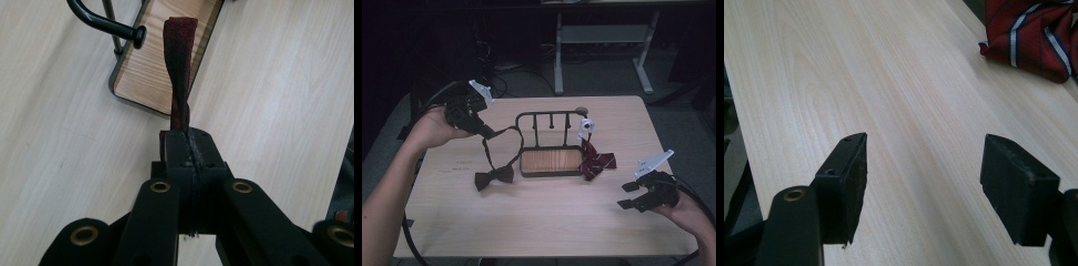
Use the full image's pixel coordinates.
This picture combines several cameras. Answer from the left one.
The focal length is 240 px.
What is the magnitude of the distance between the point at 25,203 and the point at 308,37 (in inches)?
17.40

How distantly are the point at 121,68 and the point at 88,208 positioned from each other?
184 mm

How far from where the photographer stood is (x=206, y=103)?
0.325 metres

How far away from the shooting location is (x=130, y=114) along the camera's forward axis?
0.315 m

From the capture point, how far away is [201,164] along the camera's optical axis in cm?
8.7

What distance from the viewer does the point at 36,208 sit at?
292 millimetres

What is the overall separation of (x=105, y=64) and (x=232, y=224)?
0.301m

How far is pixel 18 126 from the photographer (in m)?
0.301

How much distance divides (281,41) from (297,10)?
0.179ft

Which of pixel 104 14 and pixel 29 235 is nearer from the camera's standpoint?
pixel 29 235

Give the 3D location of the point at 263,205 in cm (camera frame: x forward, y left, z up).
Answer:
(6.7, -2.4, -2.0)

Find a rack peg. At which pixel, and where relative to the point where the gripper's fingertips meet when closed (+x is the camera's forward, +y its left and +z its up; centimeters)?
(112,27), offset (1.8, 4.0, 6.6)

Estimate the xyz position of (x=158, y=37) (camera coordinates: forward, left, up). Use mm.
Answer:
(321, 25, 127)

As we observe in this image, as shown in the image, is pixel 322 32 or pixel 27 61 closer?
pixel 27 61

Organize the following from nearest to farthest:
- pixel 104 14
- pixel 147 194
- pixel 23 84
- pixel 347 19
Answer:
pixel 147 194 → pixel 23 84 → pixel 104 14 → pixel 347 19

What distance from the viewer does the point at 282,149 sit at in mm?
326

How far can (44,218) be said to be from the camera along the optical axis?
0.291 m

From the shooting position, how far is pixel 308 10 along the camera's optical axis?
1.161 feet
